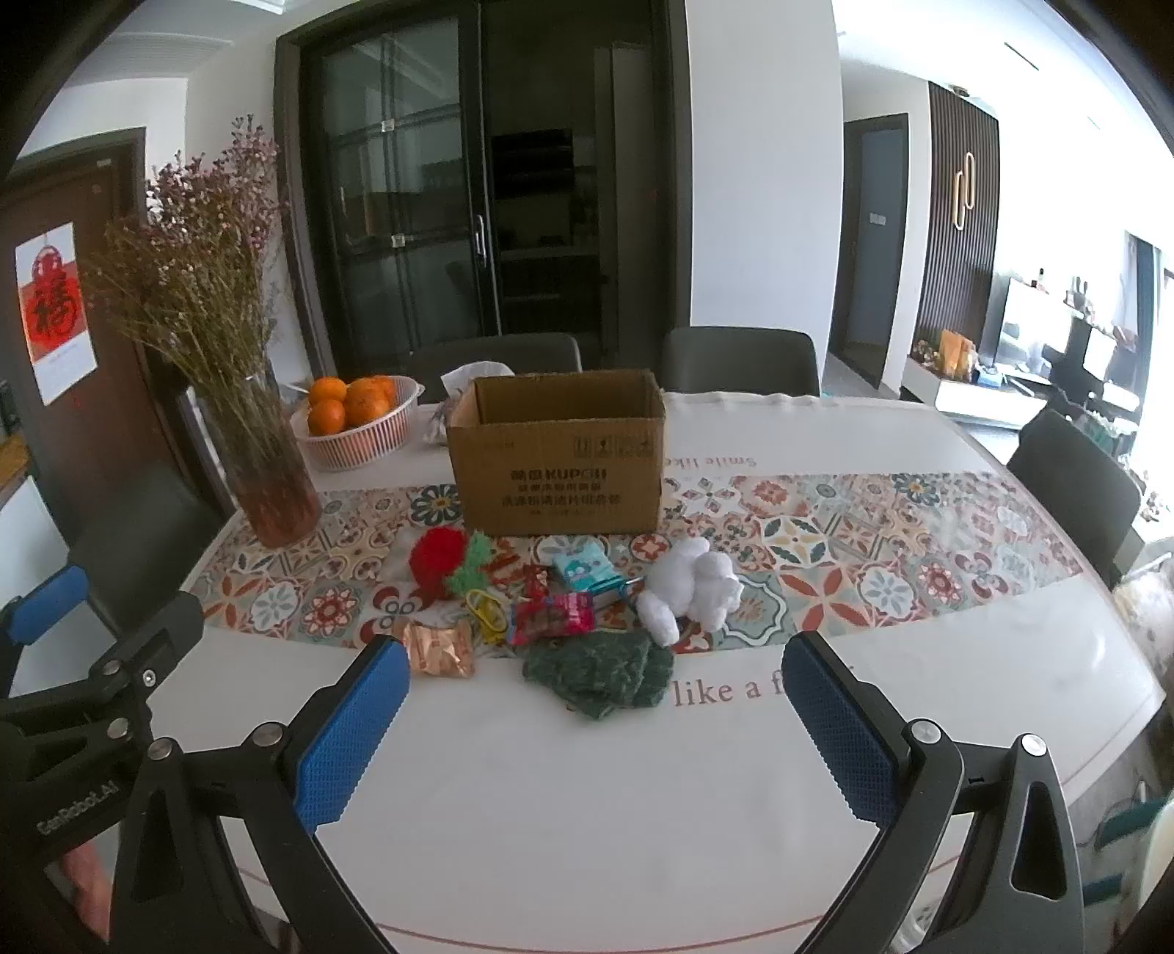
<question>Before the grasp: does the cardboard box fit within a 6 inches grip aperture?</question>
<answer>no</answer>
<question>How much distance separates the camera from the worktop (inches)? Number only.</question>
<answer>11.5</answer>
<question>Compute the norm of the vector from the cardboard box at [558, 455] to the worktop at [588, 808]. Answer in inches. Number only.</question>
<answer>13.3</answer>
